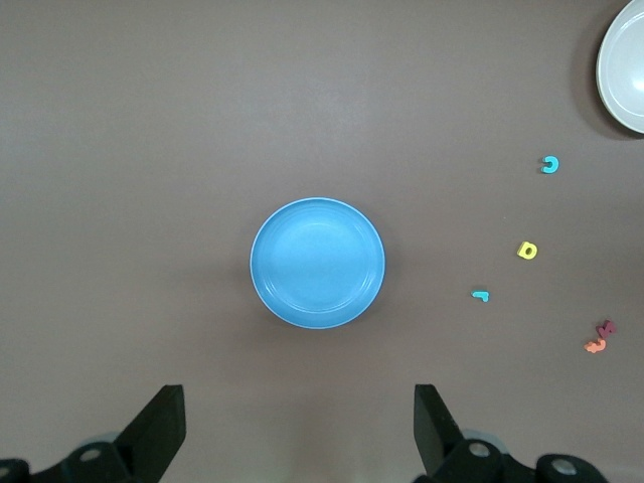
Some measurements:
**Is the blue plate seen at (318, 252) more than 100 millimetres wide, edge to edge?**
Yes

